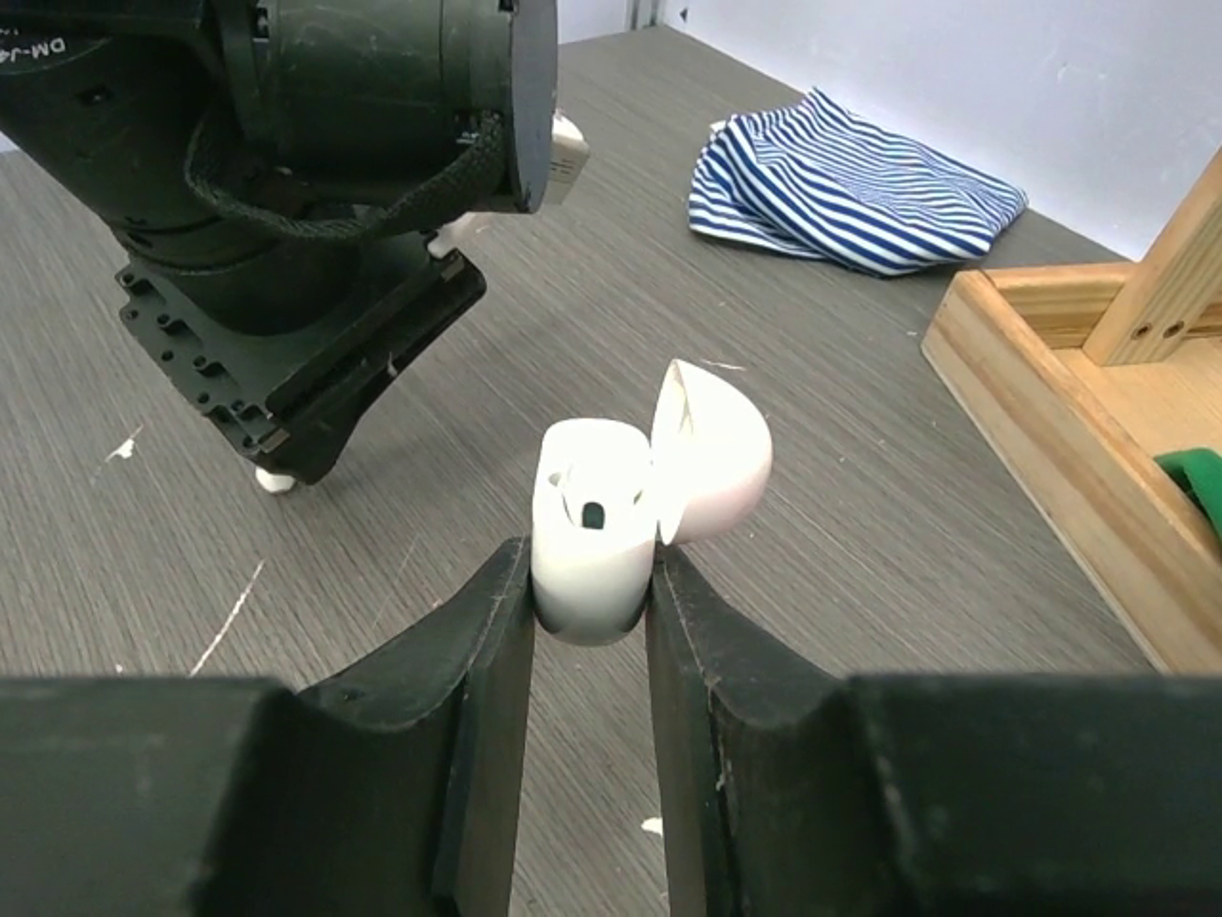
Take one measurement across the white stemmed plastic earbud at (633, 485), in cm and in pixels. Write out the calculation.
Physical span: about 4.8 cm
Endpoints: (533, 585), (733, 388)
Apparent span = sqrt((733 - 533)^2 + (585 - 388)^2) = 281 px
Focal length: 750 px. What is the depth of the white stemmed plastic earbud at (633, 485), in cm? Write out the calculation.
Depth = focal length * physical span / apparent span = 750 * 4.8 / 281 = 12.8 cm
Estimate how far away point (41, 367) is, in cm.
36.3
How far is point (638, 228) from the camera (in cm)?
49.1
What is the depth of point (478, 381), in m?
0.38
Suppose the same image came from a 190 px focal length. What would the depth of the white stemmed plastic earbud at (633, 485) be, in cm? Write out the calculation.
Depth = focal length * physical span / apparent span = 190 * 4.8 / 281 = 3.2 cm
